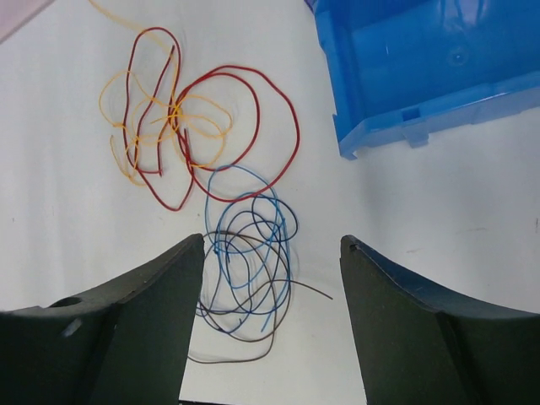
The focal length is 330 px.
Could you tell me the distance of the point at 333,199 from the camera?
0.359 metres

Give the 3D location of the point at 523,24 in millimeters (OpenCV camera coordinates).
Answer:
(215, -156, 282)

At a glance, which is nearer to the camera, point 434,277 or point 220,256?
point 434,277

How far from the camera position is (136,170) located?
499mm

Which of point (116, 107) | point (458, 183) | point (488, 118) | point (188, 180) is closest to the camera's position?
point (488, 118)

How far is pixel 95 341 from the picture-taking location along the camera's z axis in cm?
6.1

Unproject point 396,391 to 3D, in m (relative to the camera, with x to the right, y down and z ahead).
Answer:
(0.032, 0.048, 0.084)

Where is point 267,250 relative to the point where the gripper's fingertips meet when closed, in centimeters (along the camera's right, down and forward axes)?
(-0.6, 3.6, 23.2)

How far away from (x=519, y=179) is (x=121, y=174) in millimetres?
507

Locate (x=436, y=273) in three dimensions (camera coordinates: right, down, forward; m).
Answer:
(0.155, 0.066, 0.312)

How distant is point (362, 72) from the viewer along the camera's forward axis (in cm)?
34.4

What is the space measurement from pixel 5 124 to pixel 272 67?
0.622m

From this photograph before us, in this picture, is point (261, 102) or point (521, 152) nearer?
point (521, 152)

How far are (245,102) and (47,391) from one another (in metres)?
0.393

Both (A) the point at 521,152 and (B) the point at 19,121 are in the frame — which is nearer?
(A) the point at 521,152

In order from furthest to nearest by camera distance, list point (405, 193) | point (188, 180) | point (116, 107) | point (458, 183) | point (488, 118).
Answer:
point (116, 107) → point (188, 180) → point (405, 193) → point (458, 183) → point (488, 118)

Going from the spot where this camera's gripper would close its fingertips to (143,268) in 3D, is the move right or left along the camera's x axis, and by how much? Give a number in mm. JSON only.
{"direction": "left", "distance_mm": 39}

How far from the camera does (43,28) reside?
620 millimetres

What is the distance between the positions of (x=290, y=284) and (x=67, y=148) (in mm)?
475

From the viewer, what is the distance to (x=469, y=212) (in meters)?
0.301

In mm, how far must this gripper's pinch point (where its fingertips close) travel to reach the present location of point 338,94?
202

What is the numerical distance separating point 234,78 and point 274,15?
89 mm

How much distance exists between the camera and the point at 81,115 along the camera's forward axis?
0.562m

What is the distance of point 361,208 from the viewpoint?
346 mm

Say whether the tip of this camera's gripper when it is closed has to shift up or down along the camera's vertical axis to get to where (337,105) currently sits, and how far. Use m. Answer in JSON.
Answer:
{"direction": "up", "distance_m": 0.108}

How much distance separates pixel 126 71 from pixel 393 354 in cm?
56.0

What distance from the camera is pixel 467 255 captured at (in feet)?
0.986
